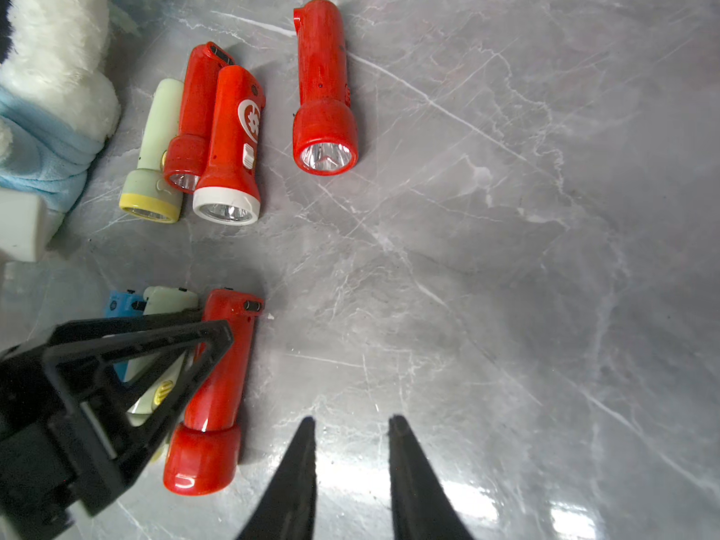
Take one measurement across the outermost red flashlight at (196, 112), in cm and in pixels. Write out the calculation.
Actual size ≈ 12.3 cm
Edges: (176, 187), (216, 44)
Apparent size = √((216 − 176)² + (187 − 44)²) = 148 px
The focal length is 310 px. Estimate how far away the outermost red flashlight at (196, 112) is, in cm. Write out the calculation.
Depth = focal length × actual size ÷ apparent size = 310 × 12.3 ÷ 148 = 25.8 cm
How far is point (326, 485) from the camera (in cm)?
20.1
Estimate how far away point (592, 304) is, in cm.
16.4
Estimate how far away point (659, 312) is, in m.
0.153
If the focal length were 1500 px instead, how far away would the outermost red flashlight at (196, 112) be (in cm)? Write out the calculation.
Depth = focal length × actual size ÷ apparent size = 1500 × 12.3 ÷ 148 = 124.7 cm
